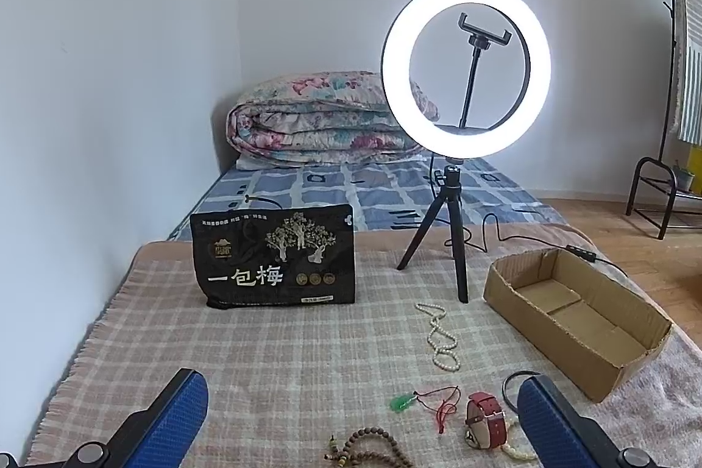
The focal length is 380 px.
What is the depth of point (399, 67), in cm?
40.9
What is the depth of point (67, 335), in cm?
42.6
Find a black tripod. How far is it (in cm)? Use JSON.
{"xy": [450, 195], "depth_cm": 54.8}
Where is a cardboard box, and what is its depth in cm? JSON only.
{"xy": [588, 325], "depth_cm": 48.3}
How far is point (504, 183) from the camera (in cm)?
115.8
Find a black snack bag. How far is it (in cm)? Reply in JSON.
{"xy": [287, 256], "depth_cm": 52.8}
